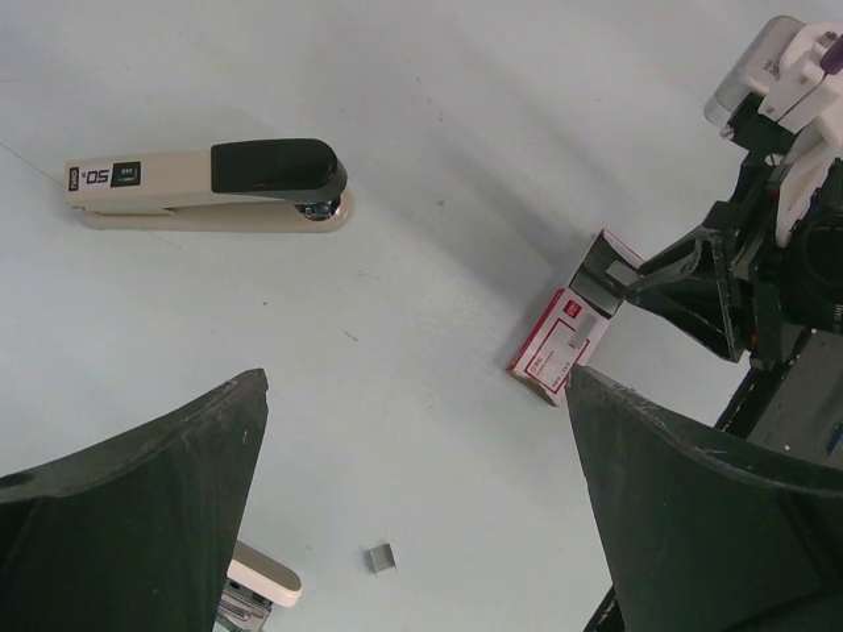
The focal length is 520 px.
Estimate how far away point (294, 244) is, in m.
0.315
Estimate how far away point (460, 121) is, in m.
0.347
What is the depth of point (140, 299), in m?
0.294
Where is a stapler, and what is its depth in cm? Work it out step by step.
Pixel: (282, 184)
Edges: (66, 185), (345, 185)
Apparent span = 345 - 66 = 279 px
Real span ~ 14.5 cm
Distance = focal length * real span / apparent span = 520 * 14.5 / 279 = 27.0 cm
